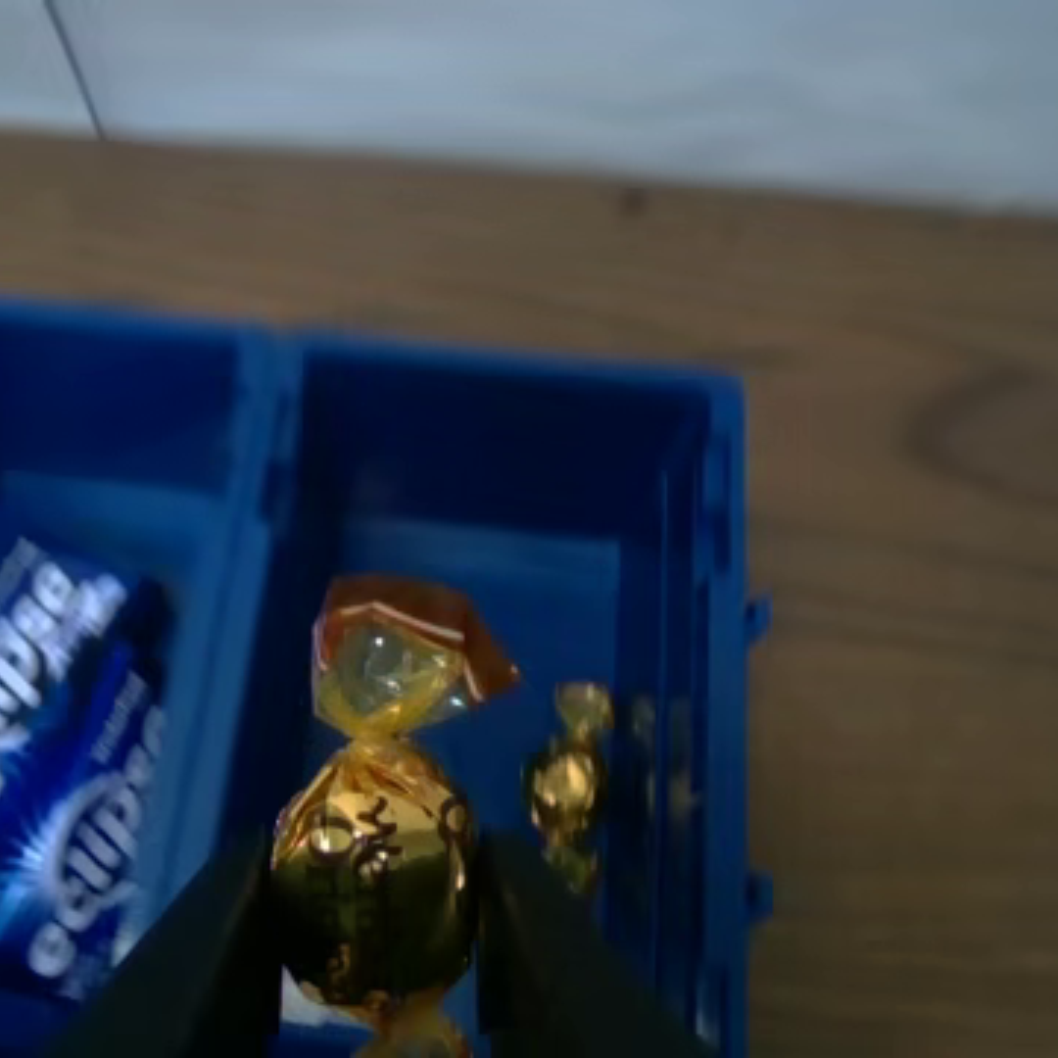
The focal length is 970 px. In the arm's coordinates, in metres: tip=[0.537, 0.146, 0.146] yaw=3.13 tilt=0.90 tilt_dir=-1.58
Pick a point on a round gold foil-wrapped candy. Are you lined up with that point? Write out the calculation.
Round gold foil-wrapped candy: at (374, 847)
Going straight down, the gripper lands at: (394, 833)
Offset right in the picture ≈ -0.001 m
Offset up in the picture ≈ -0.003 m
Picture right, in the arm's axes = (cos(yaw), sin(yaw)) = (cos(3.13), sin(3.13)) = (-1.000, 0.012)
Picture up, in the arm's axes = (-sin(yaw), cos(yaw)) = (-0.012, -1.000)
Move = offset right × picture right + offset up × picture up = -0.001 × (-1.000, 0.012) + (-0.003) × (-0.012, -1.000) = (0.001, 0.003) m
Target = tip + move = (0.537, 0.146) + (0.001, 0.003) = (0.538, 0.149) m
Distance to move = √(0.001² + 0.003²) = 0.003 m
Lined up (within 0.02 m)? 0.003 < 0.02, so yes
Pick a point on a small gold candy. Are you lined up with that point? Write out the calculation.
Small gold candy: at (568, 771)
Going straight down, the gripper lands at: (394, 833)
Offset right in the picture ≈ 0.041 m
Offset up in the picture ≈ 0.030 m
Picture right, in the arm's axes = (cos(yaw), sin(yaw)) = (cos(3.13), sin(3.13)) = (-1.000, 0.012)
Picture up, in the arm's axes = (-sin(yaw), cos(yaw)) = (-0.012, -1.000)
Move = offset right × picture right + offset up × picture up = 0.041 × (-1.000, 0.012) + 0.030 × (-0.012, -1.000) = (-0.041, -0.030) m
Target = tip + move = (0.537, 0.146) + (-0.041, -0.030) = (0.496, 0.116) m
Distance to move = √((-0.041)² + (-0.030)²) = 0.051 m
Lined up (within 0.02 m)? 0.051 ≥ 0.02, so no
